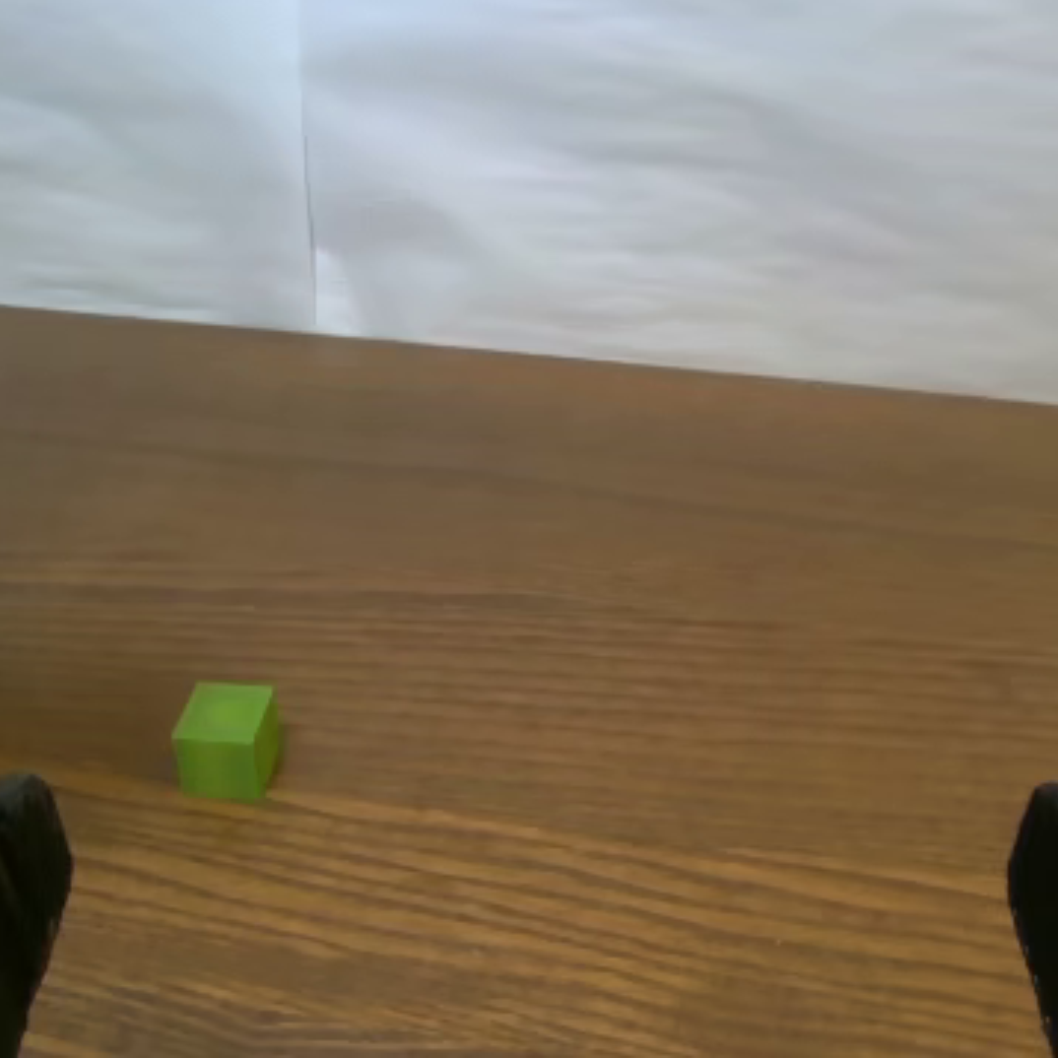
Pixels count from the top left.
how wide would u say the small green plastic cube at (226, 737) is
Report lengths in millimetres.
32 millimetres
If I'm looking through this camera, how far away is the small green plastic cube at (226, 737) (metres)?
0.306 metres
